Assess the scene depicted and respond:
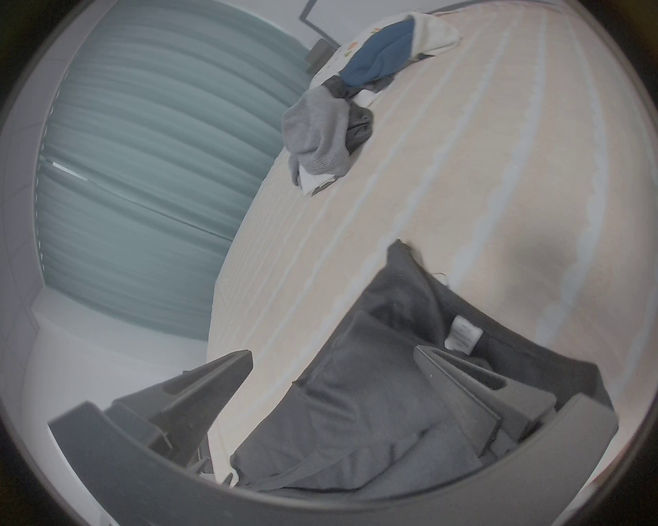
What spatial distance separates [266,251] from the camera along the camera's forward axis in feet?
1.542

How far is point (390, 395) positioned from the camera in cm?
10.9

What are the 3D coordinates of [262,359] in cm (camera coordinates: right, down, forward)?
(-12.8, 18.5, 30.6)

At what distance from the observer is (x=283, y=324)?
28.4 centimetres

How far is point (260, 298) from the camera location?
15.57 inches

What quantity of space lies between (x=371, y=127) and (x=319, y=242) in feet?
0.764

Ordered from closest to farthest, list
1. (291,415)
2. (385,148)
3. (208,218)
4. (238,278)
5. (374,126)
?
(291,415) → (385,148) → (374,126) → (238,278) → (208,218)

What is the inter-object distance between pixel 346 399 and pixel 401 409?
0.187 ft

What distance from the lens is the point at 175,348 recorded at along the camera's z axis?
1678mm

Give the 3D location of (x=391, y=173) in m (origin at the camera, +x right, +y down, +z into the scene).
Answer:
(0.078, -0.111, 0.200)

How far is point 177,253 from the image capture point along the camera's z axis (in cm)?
131.7

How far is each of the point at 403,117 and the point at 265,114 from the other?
4.334 ft

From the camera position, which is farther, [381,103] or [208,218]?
[208,218]

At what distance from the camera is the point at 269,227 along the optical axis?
0.529 metres

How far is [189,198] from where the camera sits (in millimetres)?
1132

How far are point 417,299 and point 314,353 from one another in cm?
14.6

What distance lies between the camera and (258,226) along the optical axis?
67.4 cm

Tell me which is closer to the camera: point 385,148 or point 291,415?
point 291,415

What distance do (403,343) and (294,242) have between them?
0.274 m

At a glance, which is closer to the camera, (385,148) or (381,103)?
(385,148)

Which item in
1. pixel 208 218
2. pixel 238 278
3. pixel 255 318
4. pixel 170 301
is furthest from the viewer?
pixel 170 301

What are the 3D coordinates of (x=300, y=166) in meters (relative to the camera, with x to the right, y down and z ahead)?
(-0.059, -0.200, 0.339)

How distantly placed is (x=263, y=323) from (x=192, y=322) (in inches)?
86.36
